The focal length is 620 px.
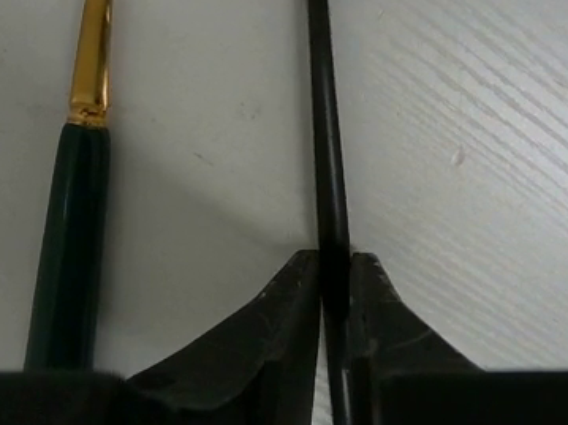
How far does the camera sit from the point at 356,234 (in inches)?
5.98

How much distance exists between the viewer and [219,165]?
148 mm

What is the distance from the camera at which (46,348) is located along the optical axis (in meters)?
0.143

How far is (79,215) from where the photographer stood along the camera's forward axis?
141 mm

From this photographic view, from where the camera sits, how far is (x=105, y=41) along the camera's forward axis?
0.461 ft

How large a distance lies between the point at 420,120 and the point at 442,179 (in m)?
0.016

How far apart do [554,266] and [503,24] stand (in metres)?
0.063

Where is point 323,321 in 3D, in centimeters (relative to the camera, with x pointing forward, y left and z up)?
(15.1, -1.0, -2.6)

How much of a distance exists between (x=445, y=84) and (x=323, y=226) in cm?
4.5

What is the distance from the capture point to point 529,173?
0.149m

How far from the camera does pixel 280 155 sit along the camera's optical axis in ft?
0.485

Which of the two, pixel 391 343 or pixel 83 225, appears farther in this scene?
pixel 83 225

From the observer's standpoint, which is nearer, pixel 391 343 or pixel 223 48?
pixel 391 343

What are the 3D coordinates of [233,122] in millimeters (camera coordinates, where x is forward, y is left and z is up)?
(146, 11, 21)

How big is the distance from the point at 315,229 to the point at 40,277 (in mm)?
62

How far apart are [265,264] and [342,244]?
2.0 cm

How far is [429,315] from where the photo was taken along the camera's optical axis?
15.6 centimetres

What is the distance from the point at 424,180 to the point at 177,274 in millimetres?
64

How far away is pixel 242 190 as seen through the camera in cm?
14.9

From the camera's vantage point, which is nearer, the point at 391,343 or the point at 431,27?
the point at 391,343

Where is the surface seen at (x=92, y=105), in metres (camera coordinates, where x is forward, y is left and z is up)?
(0.141, 0.041, 0.024)
